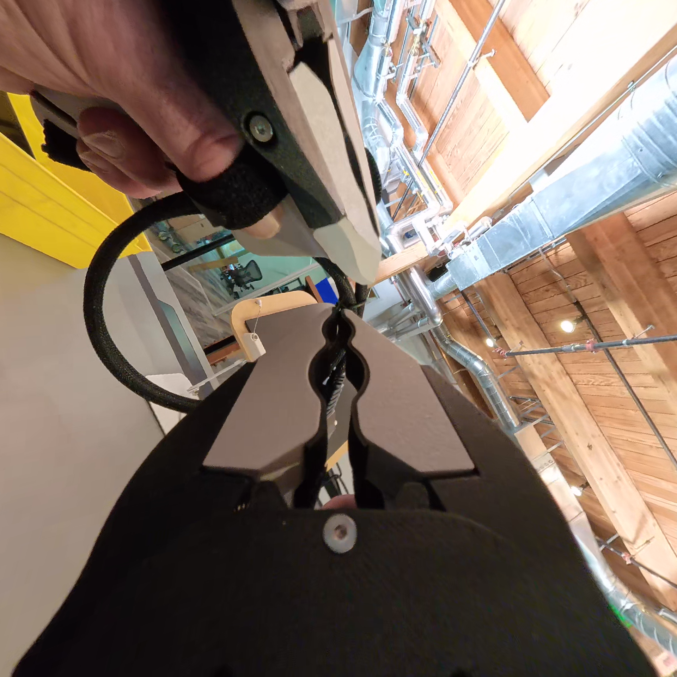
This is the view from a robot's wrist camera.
(1) How far off is the pale table at pixel 55,403 from whoever took this picture? Round it.
Solution: 0.3 m
(2) How far away does the surface at 414,302 sit from the point where this was shot?
1. 2.3 m
2. 3.7 m
3. 5.7 m
Solution: 2.
(3) distance from camera to the yellow bin at pixel 44,205? Round it.
Solution: 0.3 m
(4) which one closer to camera, the surface at 278,119 or the surface at 391,364?
1. the surface at 391,364
2. the surface at 278,119
Solution: 2.
(5) Camera distance of the surface at 436,96?
1. 4.3 m
2. 1.6 m
3. 3.1 m
4. 2.2 m
Solution: 3.
